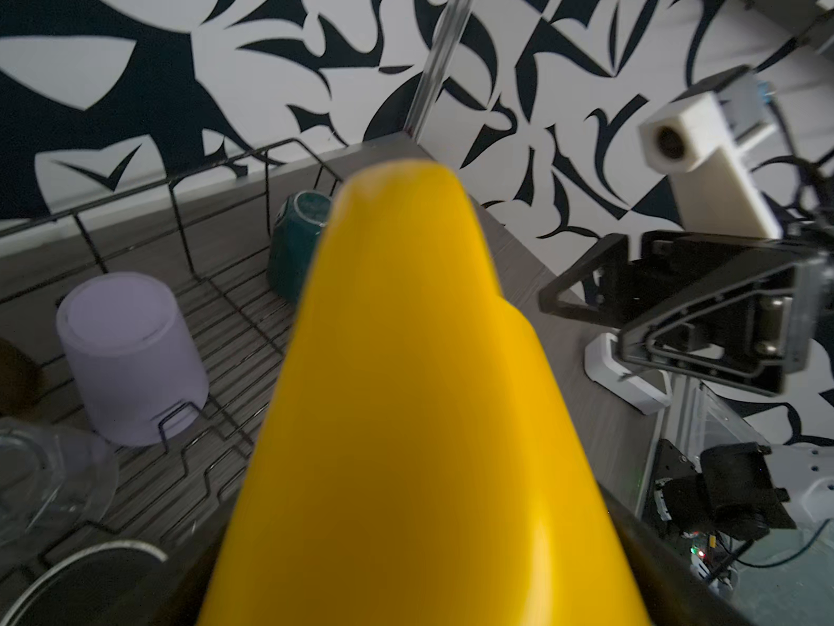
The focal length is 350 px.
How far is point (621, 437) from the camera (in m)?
0.55
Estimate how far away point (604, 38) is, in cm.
57.5
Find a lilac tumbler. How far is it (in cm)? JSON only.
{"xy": [132, 356], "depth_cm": 22.2}
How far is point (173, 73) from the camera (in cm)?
40.9
